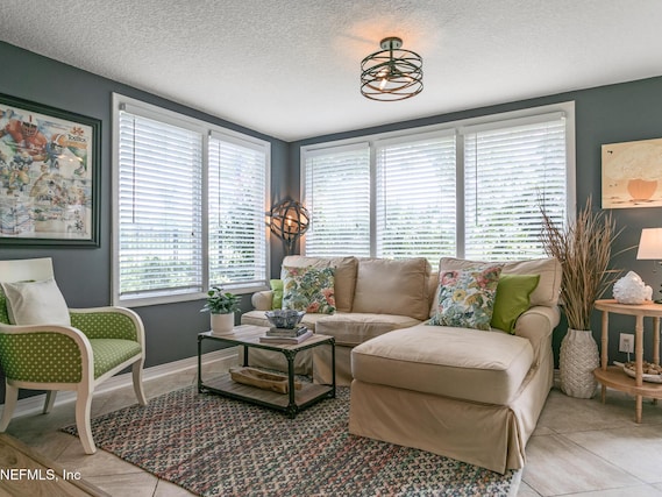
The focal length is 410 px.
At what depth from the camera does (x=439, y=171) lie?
13.6ft

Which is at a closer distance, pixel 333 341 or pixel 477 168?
pixel 333 341

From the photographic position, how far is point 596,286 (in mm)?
3149

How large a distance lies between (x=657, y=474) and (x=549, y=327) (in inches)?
35.3

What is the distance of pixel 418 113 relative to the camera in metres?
4.11

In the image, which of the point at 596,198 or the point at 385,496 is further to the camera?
the point at 596,198

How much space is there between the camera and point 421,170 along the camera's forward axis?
4255mm

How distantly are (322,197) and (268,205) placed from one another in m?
0.66

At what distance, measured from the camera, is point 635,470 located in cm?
205

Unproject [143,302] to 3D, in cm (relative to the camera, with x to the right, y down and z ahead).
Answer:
(-157, 45, 344)

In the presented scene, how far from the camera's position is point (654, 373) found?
8.99 feet

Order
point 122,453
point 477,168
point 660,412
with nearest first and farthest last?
point 122,453
point 660,412
point 477,168

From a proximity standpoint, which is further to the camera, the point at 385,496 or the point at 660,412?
the point at 660,412

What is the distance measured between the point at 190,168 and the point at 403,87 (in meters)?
2.17

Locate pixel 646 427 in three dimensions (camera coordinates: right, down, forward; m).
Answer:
(1.92, 1.09, 2.54)

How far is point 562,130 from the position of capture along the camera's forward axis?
356cm

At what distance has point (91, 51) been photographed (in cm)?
279

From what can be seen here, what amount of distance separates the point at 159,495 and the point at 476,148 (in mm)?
3656

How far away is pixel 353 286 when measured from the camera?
3.97 meters

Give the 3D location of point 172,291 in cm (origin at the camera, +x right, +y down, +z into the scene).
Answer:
(-143, 39, 371)

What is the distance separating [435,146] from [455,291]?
1.83m

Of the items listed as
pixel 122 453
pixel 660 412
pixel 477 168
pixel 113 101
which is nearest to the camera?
pixel 122 453

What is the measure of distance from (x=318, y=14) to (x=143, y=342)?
7.76 feet
